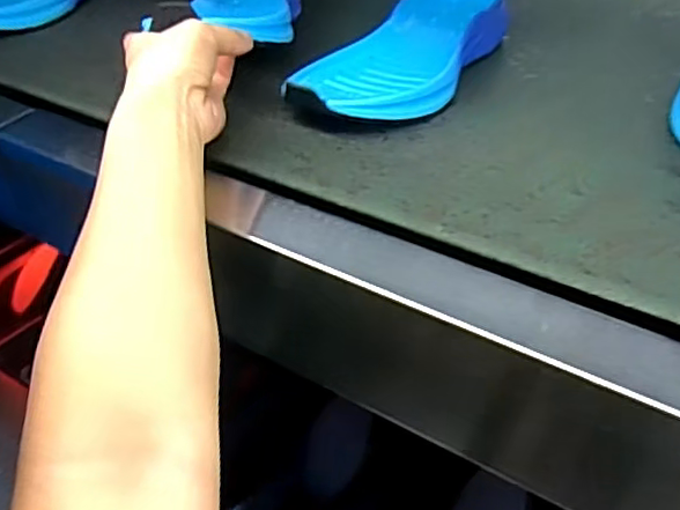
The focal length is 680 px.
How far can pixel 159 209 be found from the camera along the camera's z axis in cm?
32.3

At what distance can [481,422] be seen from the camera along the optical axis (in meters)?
0.544

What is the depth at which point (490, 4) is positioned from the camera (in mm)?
548

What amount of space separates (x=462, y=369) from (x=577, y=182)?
0.206 metres

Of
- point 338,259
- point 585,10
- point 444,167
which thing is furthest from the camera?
point 585,10

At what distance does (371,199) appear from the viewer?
0.400 m

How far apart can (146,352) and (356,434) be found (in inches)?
21.29

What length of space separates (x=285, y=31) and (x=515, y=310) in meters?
0.314

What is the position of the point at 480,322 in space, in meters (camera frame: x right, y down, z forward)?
(0.064, 0.031, 0.307)

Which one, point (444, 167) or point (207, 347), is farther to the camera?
point (444, 167)

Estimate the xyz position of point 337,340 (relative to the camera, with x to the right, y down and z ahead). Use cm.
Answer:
(-0.1, 4.9, 38.2)

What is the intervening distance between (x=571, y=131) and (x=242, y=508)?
1.757 feet

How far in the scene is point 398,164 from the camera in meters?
0.433

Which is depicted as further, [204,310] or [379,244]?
[379,244]

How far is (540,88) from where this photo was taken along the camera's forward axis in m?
0.507

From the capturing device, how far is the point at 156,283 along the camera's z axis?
11.56 inches

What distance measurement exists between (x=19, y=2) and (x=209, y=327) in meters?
0.506

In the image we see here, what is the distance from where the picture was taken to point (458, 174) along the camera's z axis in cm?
42.0

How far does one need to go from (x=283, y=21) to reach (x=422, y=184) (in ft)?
0.678

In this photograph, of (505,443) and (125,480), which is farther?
(505,443)

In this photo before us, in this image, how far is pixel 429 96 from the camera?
0.472 m

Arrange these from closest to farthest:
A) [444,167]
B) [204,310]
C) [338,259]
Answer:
[204,310]
[338,259]
[444,167]

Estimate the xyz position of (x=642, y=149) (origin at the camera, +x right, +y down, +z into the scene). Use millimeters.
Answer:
(190, -65, 431)
